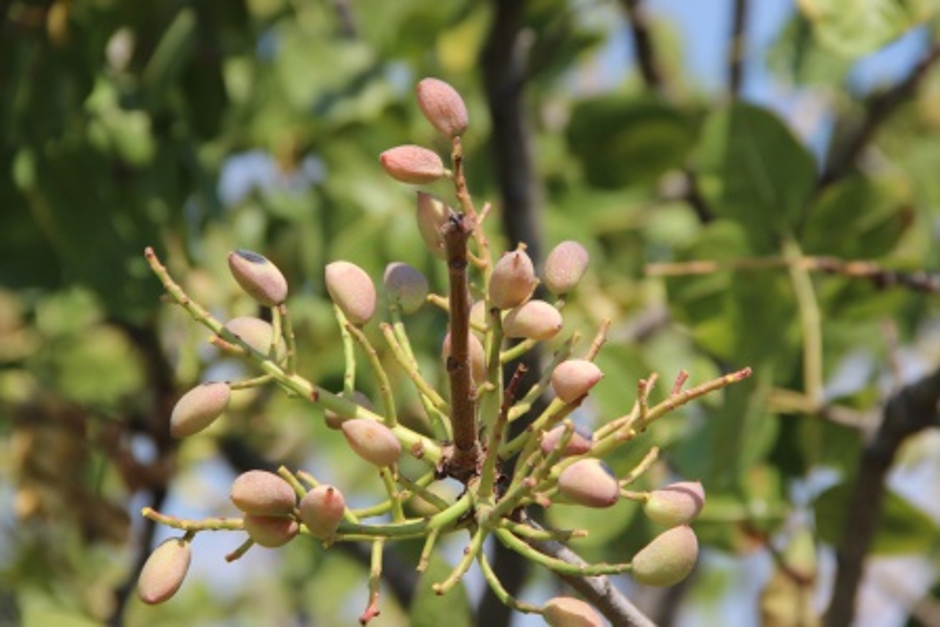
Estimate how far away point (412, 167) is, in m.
1.212
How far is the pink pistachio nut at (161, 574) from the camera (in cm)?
118.9
